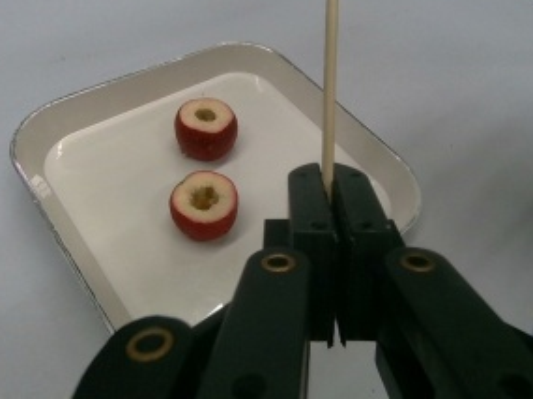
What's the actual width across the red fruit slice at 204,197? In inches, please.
1.1 in.

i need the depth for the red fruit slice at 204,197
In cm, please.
17.8 cm.

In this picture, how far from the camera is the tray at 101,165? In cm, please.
19.6 cm.

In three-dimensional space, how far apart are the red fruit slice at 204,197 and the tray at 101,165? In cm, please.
5.8 cm.

